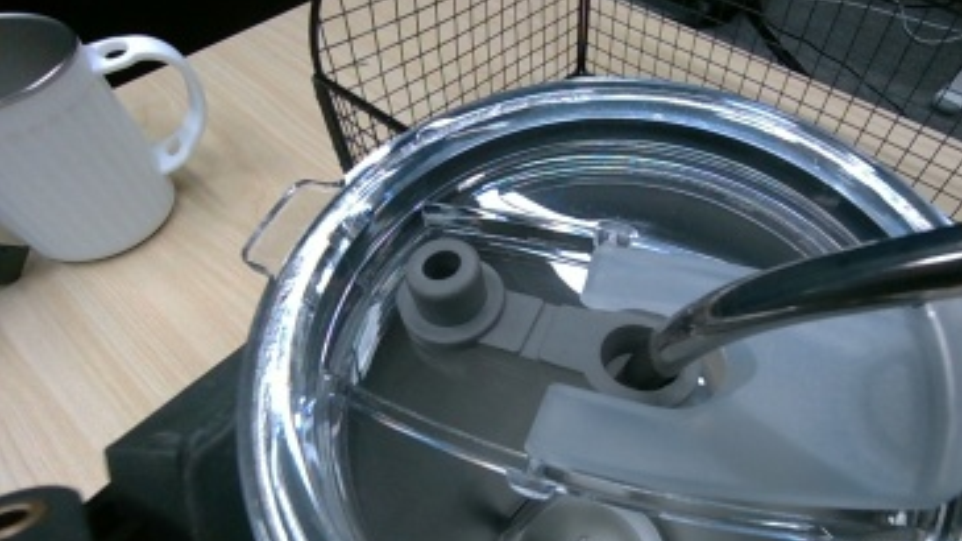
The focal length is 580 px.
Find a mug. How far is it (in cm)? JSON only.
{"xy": [77, 143], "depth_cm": 27.9}
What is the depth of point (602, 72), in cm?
43.8
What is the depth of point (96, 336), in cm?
29.5
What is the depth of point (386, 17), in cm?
48.4
